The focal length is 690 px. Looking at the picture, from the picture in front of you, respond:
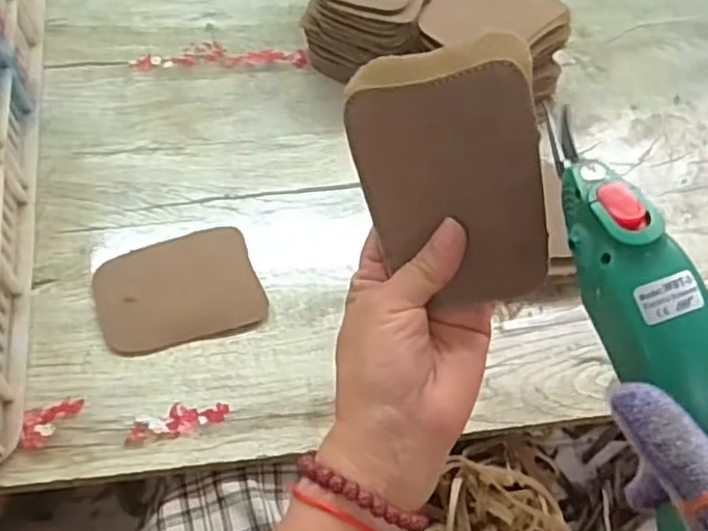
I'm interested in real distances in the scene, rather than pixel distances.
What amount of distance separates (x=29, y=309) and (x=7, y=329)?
0.02 meters

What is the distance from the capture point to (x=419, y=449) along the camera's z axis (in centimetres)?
32.0

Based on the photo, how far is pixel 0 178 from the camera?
1.616ft

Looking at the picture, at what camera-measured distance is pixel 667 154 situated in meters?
0.64

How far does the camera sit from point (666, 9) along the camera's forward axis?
2.463ft

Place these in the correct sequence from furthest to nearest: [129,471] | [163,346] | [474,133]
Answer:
1. [163,346]
2. [129,471]
3. [474,133]

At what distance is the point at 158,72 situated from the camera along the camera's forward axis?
2.098 feet

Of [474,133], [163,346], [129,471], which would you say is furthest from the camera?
[163,346]

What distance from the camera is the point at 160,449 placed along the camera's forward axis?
45.4cm

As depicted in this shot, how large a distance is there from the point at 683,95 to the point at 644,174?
12.0 centimetres

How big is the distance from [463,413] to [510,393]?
175mm

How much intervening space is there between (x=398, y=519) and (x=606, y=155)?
437 mm

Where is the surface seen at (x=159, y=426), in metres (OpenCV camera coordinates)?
(-0.130, 0.108, 0.463)

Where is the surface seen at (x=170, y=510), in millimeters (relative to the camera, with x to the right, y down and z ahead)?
(-119, 160, 452)

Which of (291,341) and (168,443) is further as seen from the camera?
(291,341)

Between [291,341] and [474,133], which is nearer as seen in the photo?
[474,133]

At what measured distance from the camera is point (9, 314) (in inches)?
19.02

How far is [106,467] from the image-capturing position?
446 mm

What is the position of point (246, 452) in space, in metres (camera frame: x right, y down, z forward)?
(-0.071, 0.123, 0.457)

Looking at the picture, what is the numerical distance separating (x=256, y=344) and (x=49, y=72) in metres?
0.33

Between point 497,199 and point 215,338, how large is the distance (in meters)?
0.26

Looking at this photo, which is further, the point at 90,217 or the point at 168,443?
the point at 90,217

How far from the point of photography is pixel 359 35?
58.3cm
